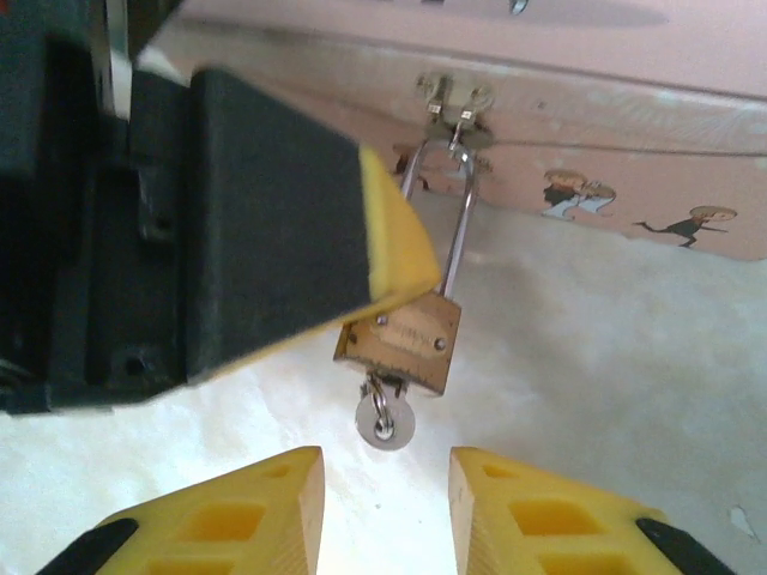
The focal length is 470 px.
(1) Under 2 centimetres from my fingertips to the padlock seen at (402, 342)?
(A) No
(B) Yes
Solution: A
